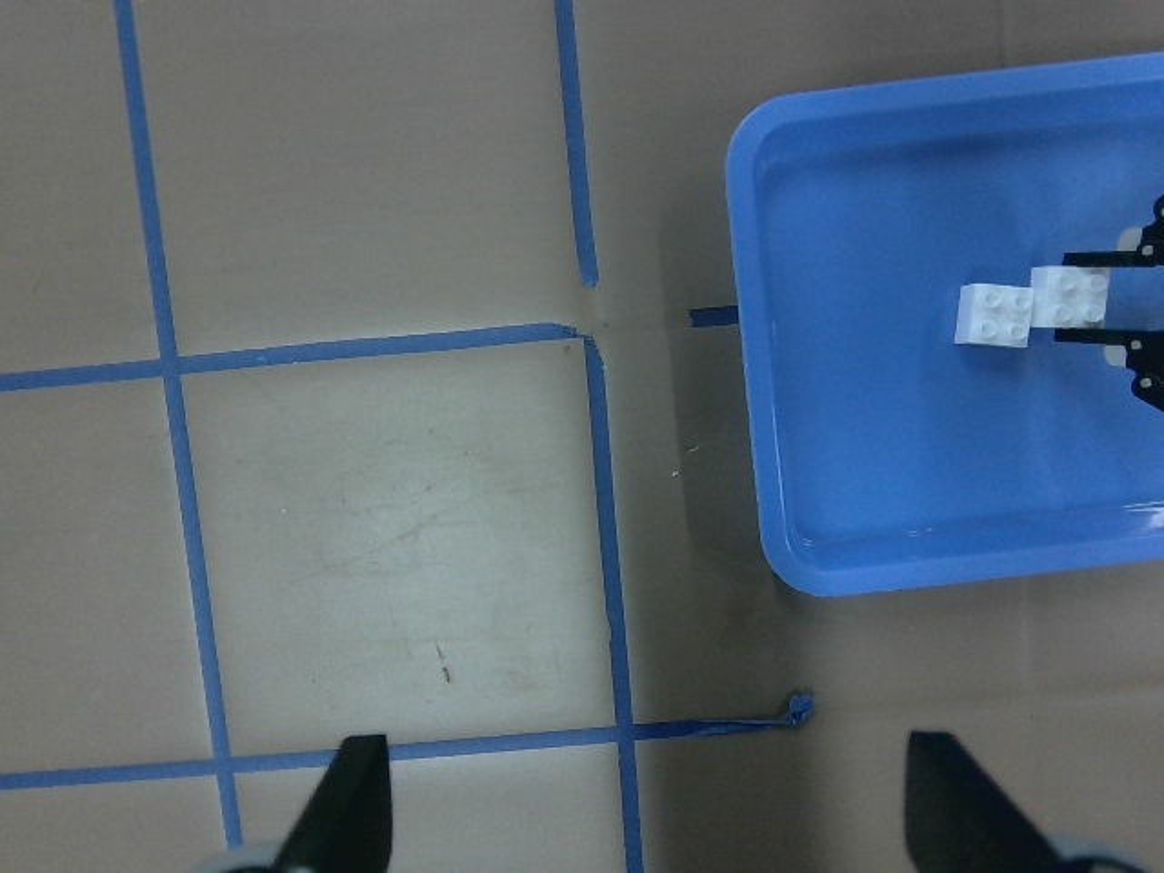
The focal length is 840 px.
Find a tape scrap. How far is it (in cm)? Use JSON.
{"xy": [795, 706], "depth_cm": 49.6}
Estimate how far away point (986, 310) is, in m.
0.45
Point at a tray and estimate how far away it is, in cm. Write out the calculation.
Location: (946, 564)
Edge pixels: (940, 79), (990, 579)
Size in pixels = √((990 − 940)² + (579 − 79)²) = 502 px
Real size ≈ 26.1 cm
Distance = focal length × real size ÷ size in pixels = 840 × 26.1 ÷ 502 = 43.7 cm
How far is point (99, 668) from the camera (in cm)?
49.8
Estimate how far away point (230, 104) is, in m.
0.47
